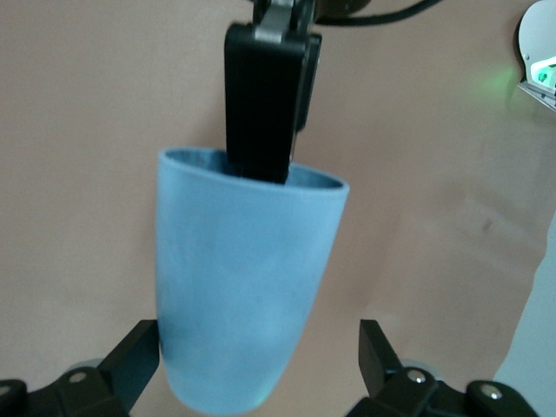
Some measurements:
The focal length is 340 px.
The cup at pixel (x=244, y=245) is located 3 inches from the end effector's fingertips.
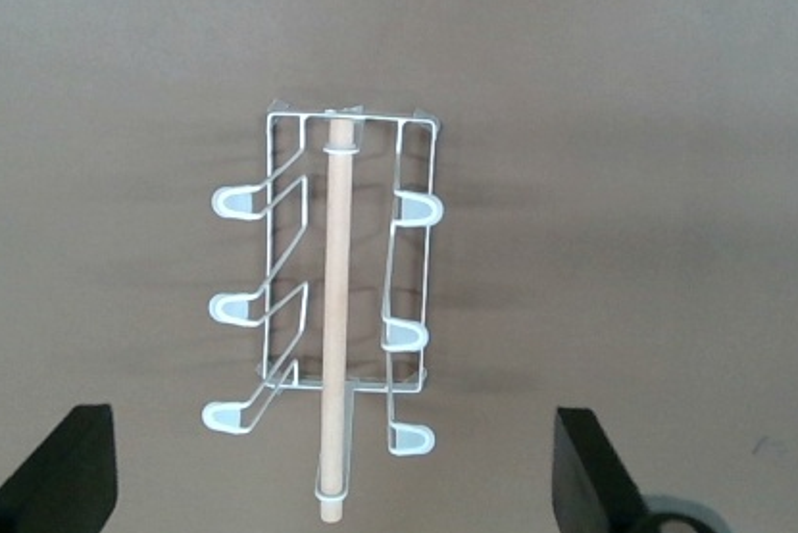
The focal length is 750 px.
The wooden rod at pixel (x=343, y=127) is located 11 inches from the end effector's fingertips.
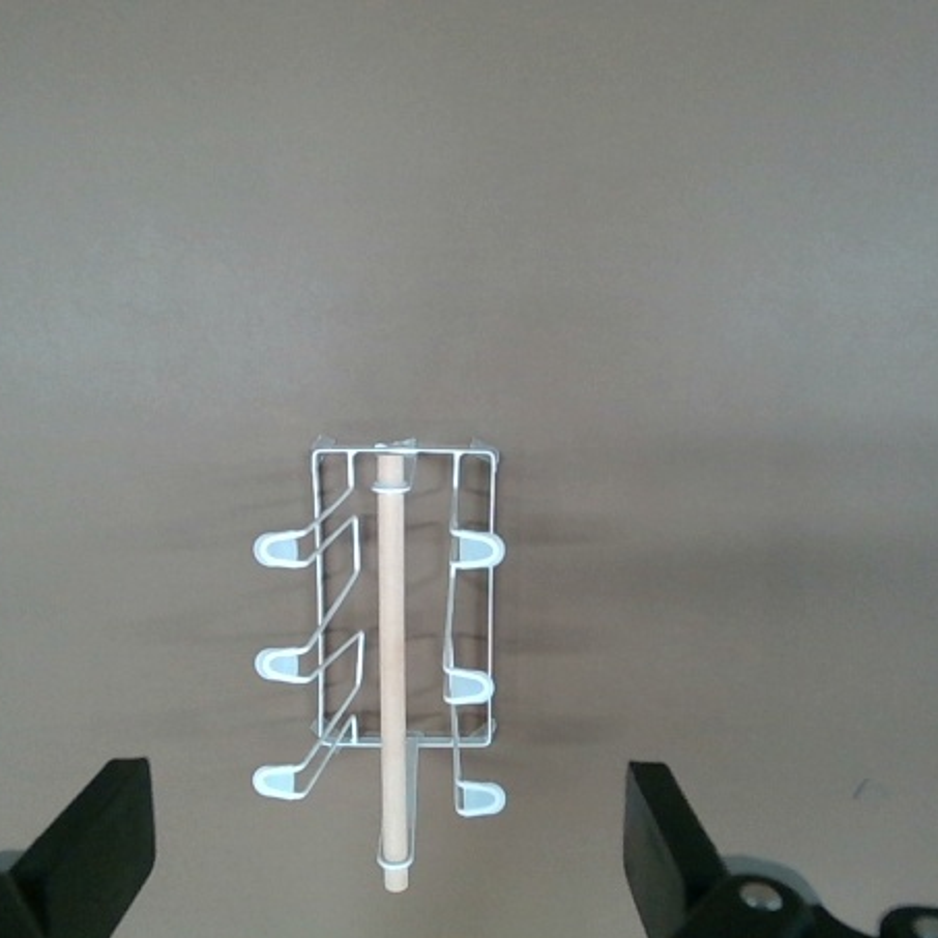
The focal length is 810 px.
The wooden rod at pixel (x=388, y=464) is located 10 inches from the end effector's fingertips.
